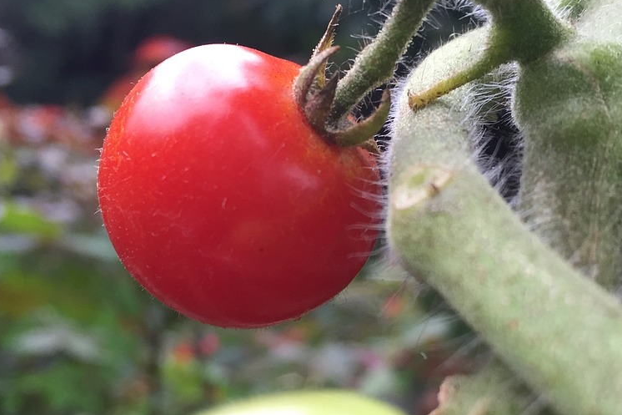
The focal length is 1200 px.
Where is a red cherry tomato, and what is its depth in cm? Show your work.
Pixel: (234, 190)
Opposite edges: (134, 88), (333, 295)
Size in pixels = √((333 − 134)² + (295 − 88)²) = 287 px
Physical size ≈ 2.6 cm
Depth = focal length × physical size / size in pixels = 1200 × 2.6 / 287 = 10.9 cm
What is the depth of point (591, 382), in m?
0.071
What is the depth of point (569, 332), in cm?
7.3
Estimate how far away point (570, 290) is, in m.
0.075
